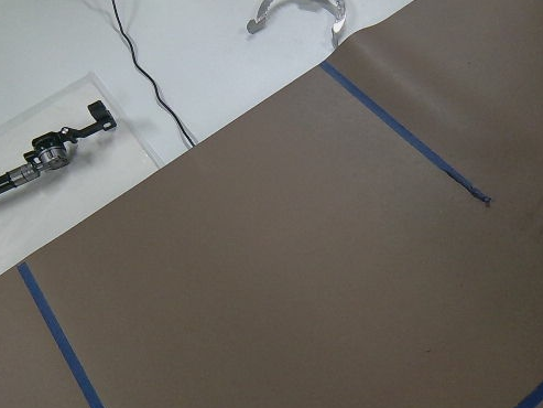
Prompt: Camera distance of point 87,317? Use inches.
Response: 19.4 in

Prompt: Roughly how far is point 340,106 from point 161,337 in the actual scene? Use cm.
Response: 31.5 cm

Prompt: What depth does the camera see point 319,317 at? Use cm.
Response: 46.5 cm

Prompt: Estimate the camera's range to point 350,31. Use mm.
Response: 783 mm

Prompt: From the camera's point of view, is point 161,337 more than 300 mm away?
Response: Yes

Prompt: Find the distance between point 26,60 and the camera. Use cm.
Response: 82.7 cm

